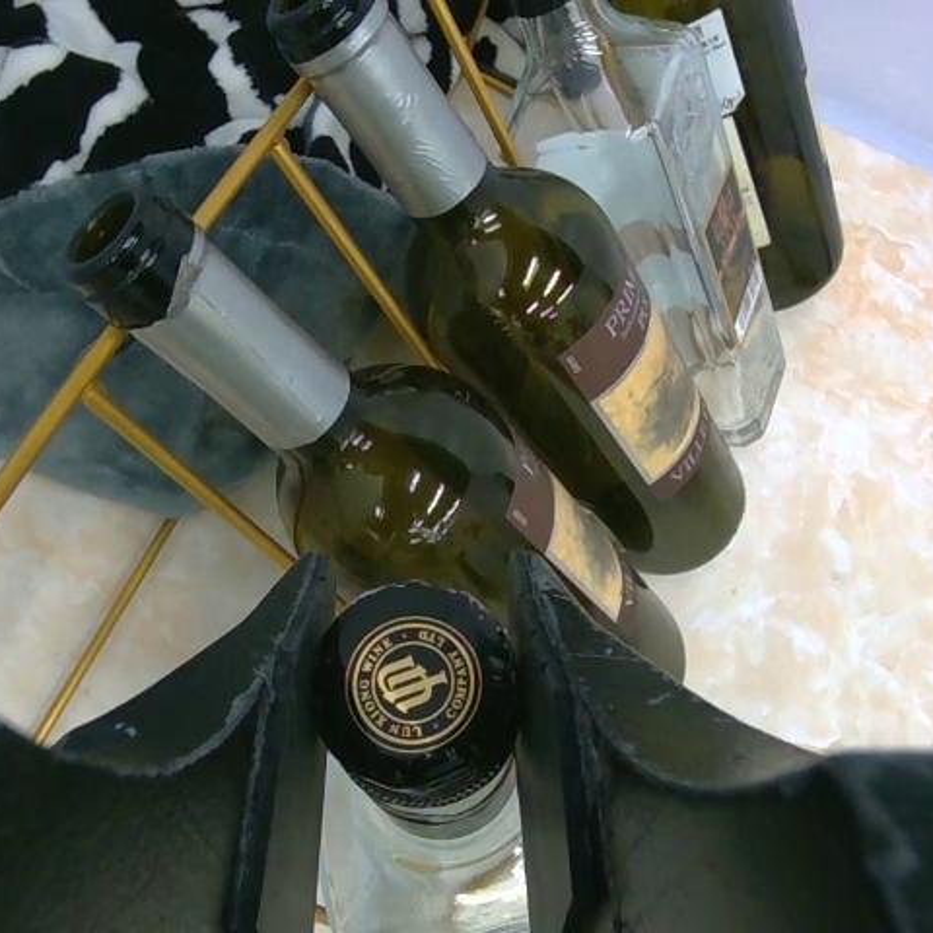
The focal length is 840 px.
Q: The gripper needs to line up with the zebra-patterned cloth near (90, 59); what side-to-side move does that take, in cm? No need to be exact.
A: That's 14 cm to the left.
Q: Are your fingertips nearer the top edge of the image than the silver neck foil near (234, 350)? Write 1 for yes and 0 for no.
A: 0.
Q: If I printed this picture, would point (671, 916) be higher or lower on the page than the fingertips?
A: Point (671, 916) is lower in the picture.
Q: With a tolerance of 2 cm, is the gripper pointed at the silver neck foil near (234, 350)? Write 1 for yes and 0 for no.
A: 0
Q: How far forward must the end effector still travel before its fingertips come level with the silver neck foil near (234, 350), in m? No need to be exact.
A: 0.06 m from the fingertips.
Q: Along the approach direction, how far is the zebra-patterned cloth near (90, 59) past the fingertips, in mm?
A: Close to 287 mm.
